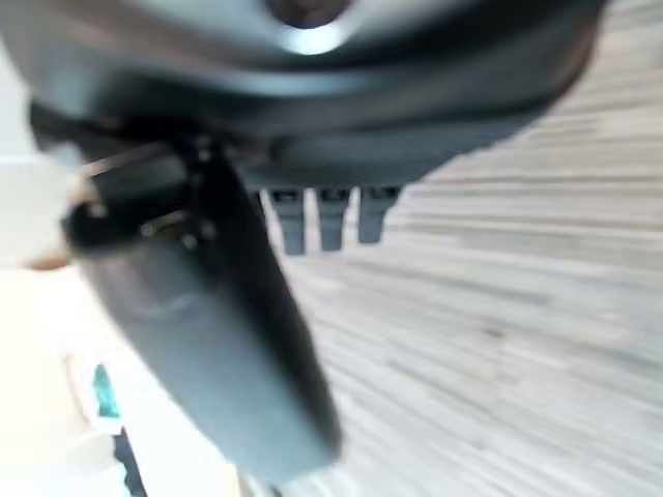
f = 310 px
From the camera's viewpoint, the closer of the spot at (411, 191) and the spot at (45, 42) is the spot at (45, 42).
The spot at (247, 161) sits 6.6cm from the camera.
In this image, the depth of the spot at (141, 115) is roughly 5.2cm.
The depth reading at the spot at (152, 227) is 5.0cm.
